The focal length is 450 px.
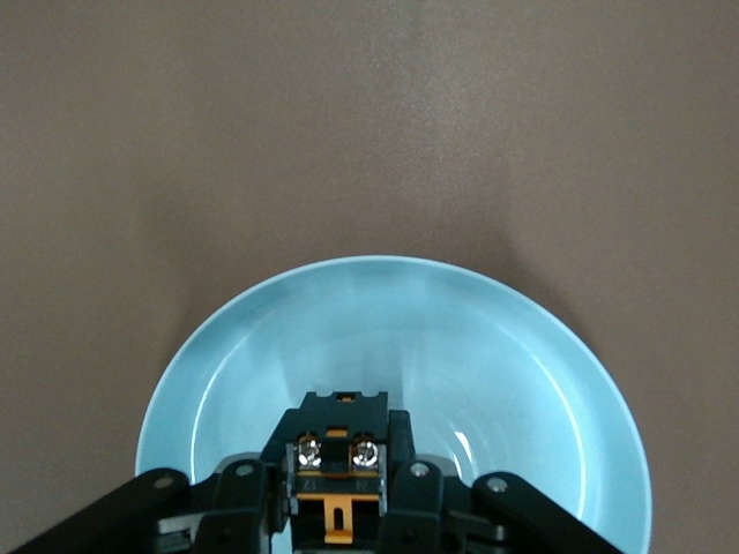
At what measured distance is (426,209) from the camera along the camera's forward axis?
16.7 cm

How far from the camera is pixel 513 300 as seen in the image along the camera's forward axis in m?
0.155

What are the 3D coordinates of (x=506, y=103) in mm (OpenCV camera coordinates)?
(48, -64, 160)

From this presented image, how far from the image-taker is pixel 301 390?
176 mm

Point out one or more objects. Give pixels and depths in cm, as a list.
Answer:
- switch (336, 456): 12.9 cm
- plate (393, 330): 17.0 cm

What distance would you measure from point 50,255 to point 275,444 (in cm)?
12.8

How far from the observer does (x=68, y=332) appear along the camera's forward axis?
186 millimetres

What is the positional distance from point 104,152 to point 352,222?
102 millimetres

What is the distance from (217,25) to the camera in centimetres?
16.5

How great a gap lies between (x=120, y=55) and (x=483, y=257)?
6.21 inches

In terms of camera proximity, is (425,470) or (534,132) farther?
(534,132)

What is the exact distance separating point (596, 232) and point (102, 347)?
0.202 m

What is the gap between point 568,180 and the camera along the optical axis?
16.2 centimetres

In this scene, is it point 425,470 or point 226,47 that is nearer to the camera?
point 425,470

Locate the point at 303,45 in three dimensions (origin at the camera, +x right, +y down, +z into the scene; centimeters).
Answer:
(-2.6, -8.7, 16.3)

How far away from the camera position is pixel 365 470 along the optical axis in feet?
0.418

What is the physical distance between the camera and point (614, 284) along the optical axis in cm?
16.5
